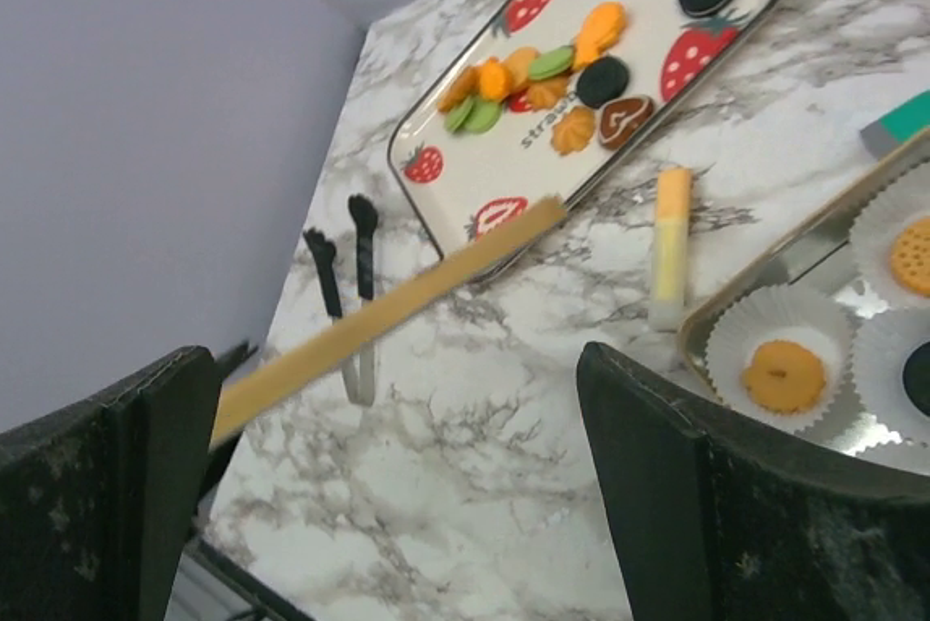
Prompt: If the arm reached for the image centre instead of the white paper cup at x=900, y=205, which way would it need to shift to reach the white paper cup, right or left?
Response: right

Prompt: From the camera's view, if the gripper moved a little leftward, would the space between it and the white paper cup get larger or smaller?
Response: larger

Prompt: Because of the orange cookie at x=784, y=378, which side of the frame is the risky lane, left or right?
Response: right

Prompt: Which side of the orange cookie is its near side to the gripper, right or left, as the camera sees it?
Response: left

